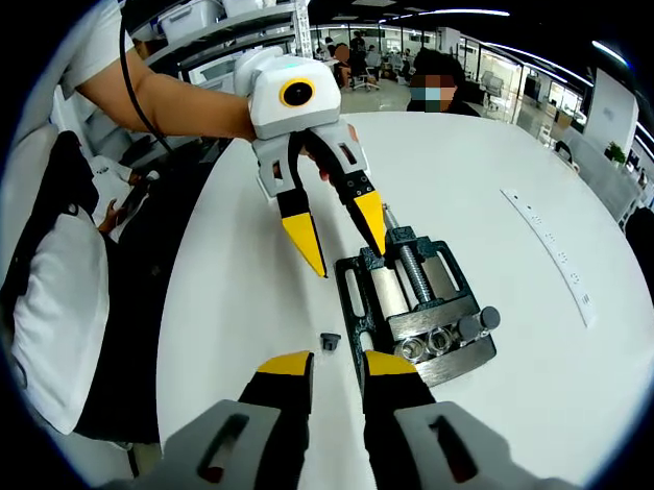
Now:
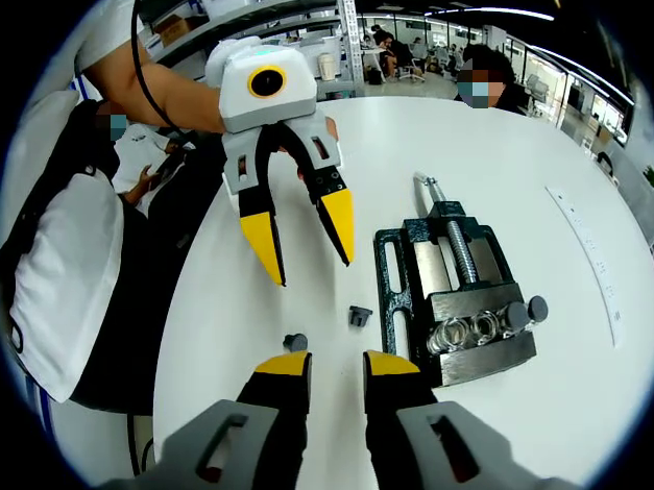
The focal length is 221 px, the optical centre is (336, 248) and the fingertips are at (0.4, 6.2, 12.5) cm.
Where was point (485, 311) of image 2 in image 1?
[438, 327]
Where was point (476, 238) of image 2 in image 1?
[429, 257]
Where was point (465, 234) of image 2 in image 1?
[419, 254]
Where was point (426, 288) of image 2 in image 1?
[385, 311]
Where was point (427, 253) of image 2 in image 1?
[383, 279]
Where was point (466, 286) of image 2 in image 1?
[421, 305]
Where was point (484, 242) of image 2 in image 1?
[438, 258]
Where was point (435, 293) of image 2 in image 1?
[392, 316]
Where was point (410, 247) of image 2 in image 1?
[368, 274]
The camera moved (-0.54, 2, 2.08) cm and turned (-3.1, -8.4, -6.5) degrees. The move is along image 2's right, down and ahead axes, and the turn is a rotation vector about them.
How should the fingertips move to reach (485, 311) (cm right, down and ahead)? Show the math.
In image 1: (438, 327)
Lens distortion: noticeable, but triangulation still works here
Corrected for the turn = (438, 327) rotated by (3.1, 8.4, 6.5) degrees = (468, 333)
Parallax in y = 333 - 311 = 22 px
Pixels from centre = 333 - 248 = 85 px
Depth = (focal length * move down - pixels from centre * move ahead) / parallax = (221 * 2 - 85 * 2.08) / 22 = (442 - 176.8) / 22 = 265.2 / 22 = 12.1 cm
Right of the camera ~ 10.2 cm
Down from the camera ~ 4.2 cm
Offset = (right, down, depth) - fingertips = (10.2, 4.2, 12.1) - (0.4, 6.2, 12.5) = (9.8, -2.0, -0.4) cm
Between the fingers? no
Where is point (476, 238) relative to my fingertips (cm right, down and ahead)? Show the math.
In image 1: (429, 257)
Lens distortion: too large to triangulate
Depth by eye ~ 17.8 cm
Right of the camera ~ 13.2 cm
Down from the camera ~ -0.9 cm
Offset = (right, down, depth) - fingertips = (13.2, -0.9, 17.8) - (0.4, 6.2, 12.5) = (12.8, -7.1, 5.3) cm
Between the fingers? no
